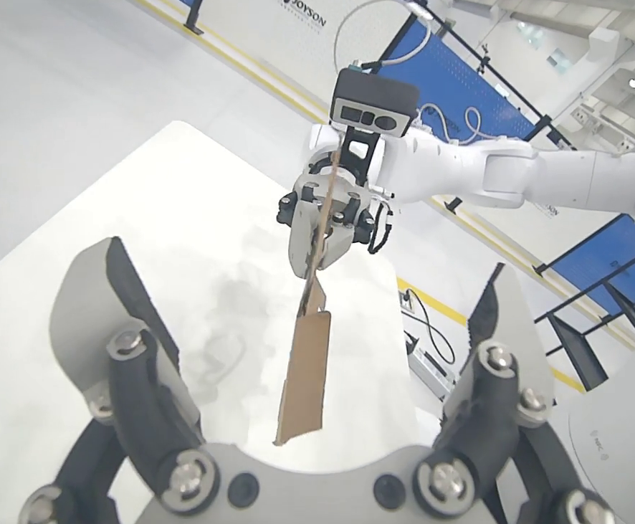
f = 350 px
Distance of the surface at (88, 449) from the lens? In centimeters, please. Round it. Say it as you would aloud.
Seven centimetres
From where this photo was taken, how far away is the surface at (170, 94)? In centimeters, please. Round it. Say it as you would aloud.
One hundred ninety-one centimetres
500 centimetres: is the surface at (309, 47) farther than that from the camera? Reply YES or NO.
NO
